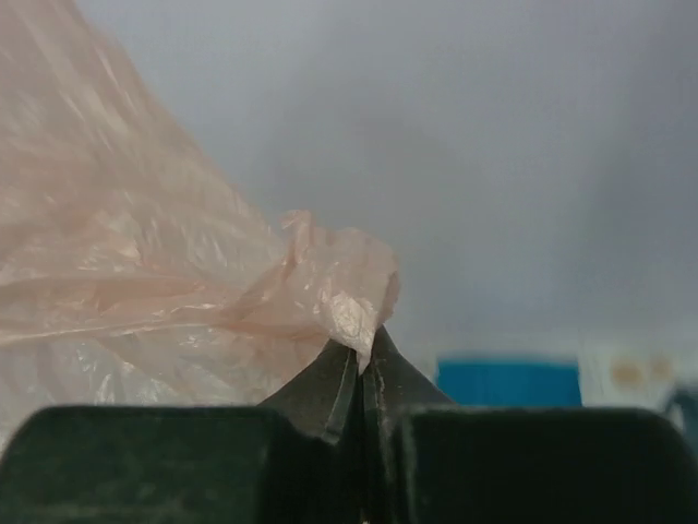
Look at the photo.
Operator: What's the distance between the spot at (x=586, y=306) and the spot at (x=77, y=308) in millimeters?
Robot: ~608 mm
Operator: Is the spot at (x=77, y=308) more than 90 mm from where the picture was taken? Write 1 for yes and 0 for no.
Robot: 1
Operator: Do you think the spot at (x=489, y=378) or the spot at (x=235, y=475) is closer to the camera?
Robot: The spot at (x=235, y=475)
